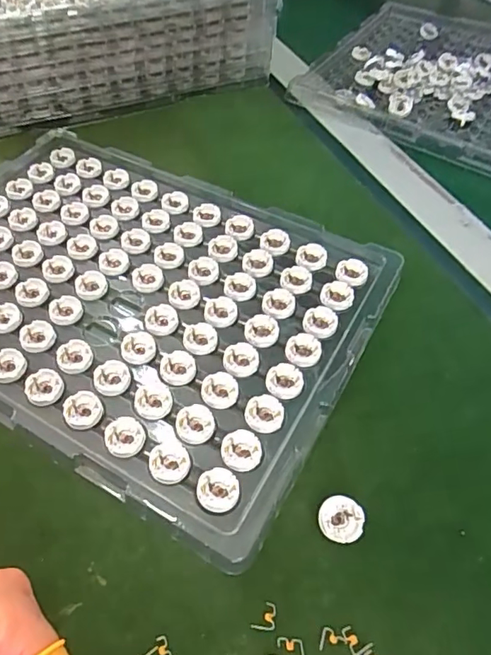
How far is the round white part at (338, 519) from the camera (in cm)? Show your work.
Edges: (341, 494), (341, 544)
Actual span: about 2.6 cm
Span in pixels = 544 - 494 = 50 px
Focal length: about 510 px
Depth = focal length * actual span / span in pixels = 510 * 2.6 / 50 = 26.5 cm
